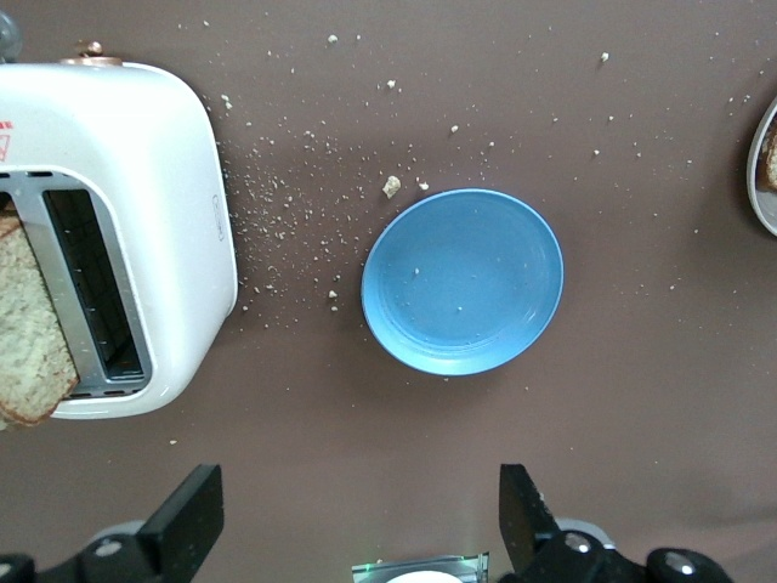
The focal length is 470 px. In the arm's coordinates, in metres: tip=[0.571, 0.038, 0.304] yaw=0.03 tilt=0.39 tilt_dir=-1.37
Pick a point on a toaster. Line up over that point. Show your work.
Toaster: at (112, 176)
Spot straight below the gripper: (356, 215)
Error right in the image ≈ -0.130 m
Error up in the image ≈ 0.077 m
Image right, in the arm's axes = (cos(yaw), sin(yaw)) = (cos(0.03), sin(0.03)) = (1.000, 0.030)
Image up, in the arm's axes = (-sin(yaw), cos(yaw)) = (-0.030, 1.000)
Move = error right × image right + error up × image up = -0.130 × (1.000, 0.030) + 0.077 × (-0.030, 1.000) = (-0.132, 0.073) m
Goal = tip + move = (0.571, 0.038) + (-0.132, 0.073) = (0.439, 0.111) m
Distance to move = √((-0.132)² + 0.073²) = 0.151 m
Lined up before the move (within 0.02 m)? 0.151 ≥ 0.02, so no
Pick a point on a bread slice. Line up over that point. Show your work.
Bread slice: at (39, 375)
Spot straight below the gripper: (356, 215)
Error right in the image ≈ -0.189 m
Error up in the image ≈ -0.030 m
Image right, in the arm's axes = (cos(yaw), sin(yaw)) = (cos(0.03), sin(0.03)) = (1.000, 0.030)
Image up, in the arm's axes = (-sin(yaw), cos(yaw)) = (-0.030, 1.000)
Move = error right × image right + error up × image up = -0.189 × (1.000, 0.030) + (-0.030) × (-0.030, 1.000) = (-0.188, -0.036) m
Goal = tip + move = (0.571, 0.038) + (-0.188, -0.036) = (0.383, 0.002) m
Distance to move = √((-0.188)² + (-0.036)²) = 0.191 m
Lined up before the move (within 0.02 m)? 0.191 ≥ 0.02, so no
